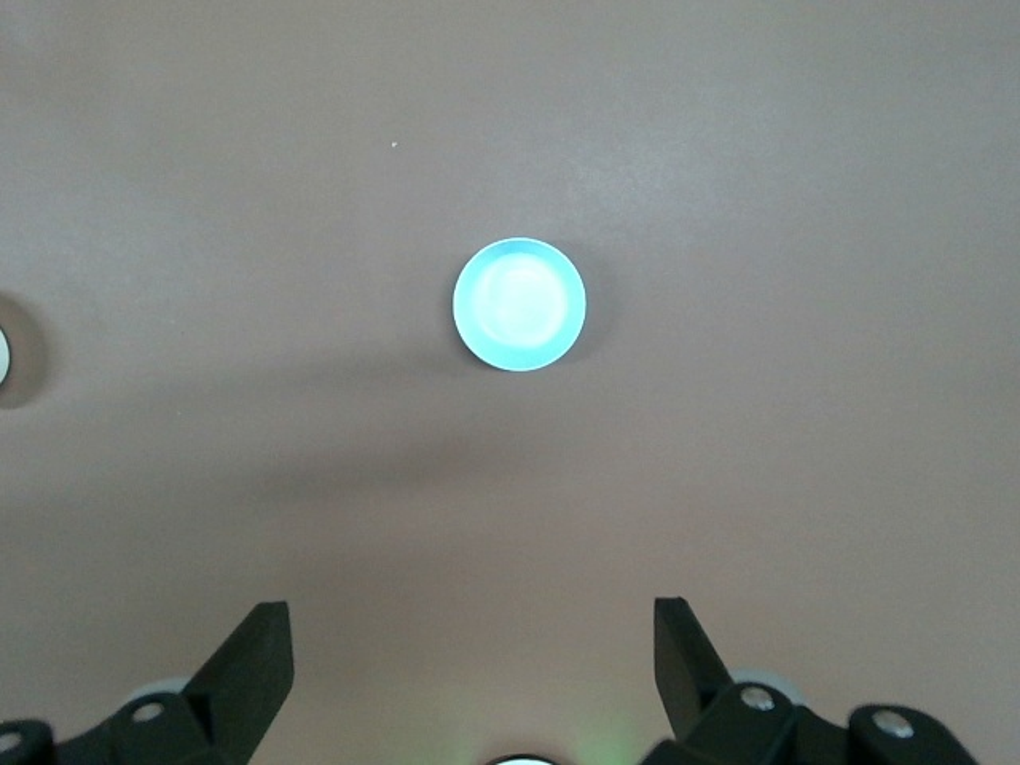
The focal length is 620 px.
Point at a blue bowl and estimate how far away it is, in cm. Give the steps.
Location: (520, 303)
Endpoints: (472, 257), (566, 352)
Size in pixels = √((566 - 472)² + (352 - 257)²) = 134 px
Physical size ≈ 12.4 cm
Distance = focal length · physical size / size in pixels = 620 · 12.4 / 134 = 57.4 cm
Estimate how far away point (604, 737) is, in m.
0.697
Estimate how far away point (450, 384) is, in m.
0.619
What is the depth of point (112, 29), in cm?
55.9
